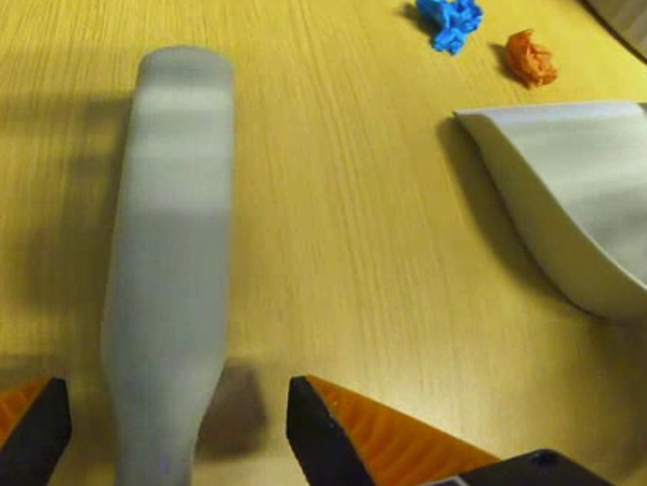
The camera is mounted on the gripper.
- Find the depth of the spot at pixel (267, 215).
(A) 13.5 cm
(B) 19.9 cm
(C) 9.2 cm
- (B)
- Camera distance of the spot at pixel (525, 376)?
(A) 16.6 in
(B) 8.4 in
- (B)
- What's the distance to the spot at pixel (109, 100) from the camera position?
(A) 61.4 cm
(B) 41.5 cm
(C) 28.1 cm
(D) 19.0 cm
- (D)
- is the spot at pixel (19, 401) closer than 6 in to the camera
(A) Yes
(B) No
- (A)
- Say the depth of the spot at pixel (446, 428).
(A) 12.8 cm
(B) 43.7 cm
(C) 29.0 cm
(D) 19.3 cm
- (D)
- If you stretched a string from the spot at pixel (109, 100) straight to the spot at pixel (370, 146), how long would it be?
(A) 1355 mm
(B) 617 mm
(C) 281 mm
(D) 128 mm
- (D)
